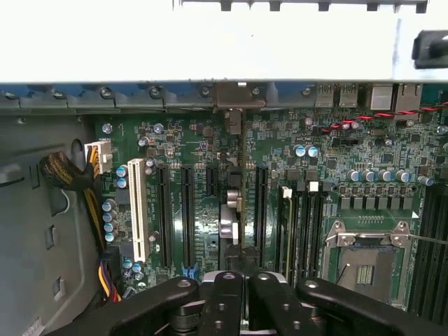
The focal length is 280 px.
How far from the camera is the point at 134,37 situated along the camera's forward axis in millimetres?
70

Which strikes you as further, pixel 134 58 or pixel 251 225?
pixel 251 225

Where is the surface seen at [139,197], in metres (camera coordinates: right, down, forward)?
(-0.068, 0.021, 0.223)

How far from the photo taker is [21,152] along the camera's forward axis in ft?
0.504

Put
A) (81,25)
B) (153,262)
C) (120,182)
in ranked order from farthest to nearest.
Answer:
1. (153,262)
2. (120,182)
3. (81,25)

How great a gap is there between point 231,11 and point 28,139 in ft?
0.485

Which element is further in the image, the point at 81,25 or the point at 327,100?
the point at 327,100

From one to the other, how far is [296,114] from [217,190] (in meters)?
0.088

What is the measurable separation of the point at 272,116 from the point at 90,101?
0.144 m

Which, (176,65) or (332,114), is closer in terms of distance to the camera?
(176,65)

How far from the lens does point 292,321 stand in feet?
0.258

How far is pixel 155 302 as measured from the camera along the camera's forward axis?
0.293 feet

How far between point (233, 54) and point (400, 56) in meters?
0.043

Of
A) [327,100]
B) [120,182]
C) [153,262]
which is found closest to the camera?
[327,100]

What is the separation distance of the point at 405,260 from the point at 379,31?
0.243 m

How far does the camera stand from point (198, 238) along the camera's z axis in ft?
0.792

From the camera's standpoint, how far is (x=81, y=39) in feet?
0.231

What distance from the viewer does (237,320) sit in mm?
78

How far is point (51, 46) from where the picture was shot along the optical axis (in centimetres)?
7.1

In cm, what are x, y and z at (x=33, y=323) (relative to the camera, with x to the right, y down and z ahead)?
(-11.4, 9.2, 16.4)

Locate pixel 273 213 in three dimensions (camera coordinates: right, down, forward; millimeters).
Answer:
(43, 36, 236)

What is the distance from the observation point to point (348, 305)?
0.290 ft

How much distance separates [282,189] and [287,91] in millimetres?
123
